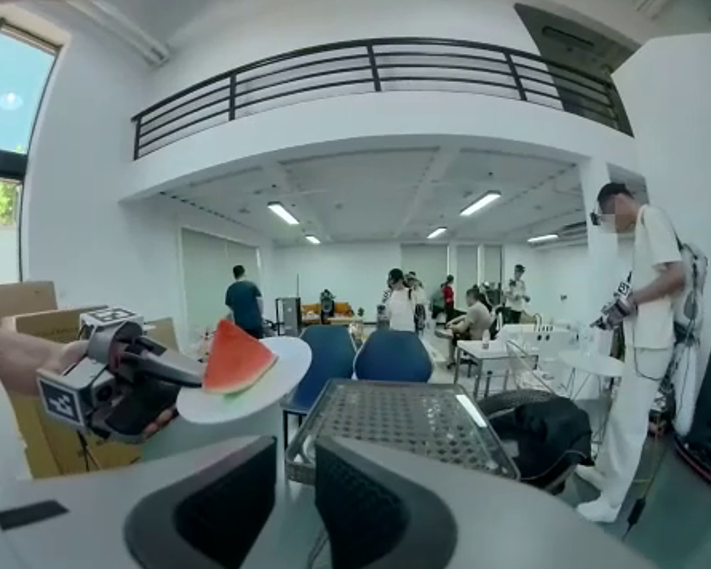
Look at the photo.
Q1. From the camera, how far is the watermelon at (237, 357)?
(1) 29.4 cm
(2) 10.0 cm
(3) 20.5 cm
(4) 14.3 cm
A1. 3

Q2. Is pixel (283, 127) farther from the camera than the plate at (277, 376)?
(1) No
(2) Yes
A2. 2

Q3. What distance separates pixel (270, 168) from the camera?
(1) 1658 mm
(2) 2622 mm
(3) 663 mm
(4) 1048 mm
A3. 2

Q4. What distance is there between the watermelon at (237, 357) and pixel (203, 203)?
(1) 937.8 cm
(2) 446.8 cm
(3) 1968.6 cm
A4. 2

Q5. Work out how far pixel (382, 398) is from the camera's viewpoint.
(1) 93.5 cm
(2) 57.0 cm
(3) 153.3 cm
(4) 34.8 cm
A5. 1

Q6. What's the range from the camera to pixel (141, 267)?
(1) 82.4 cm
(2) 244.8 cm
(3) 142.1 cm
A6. 2

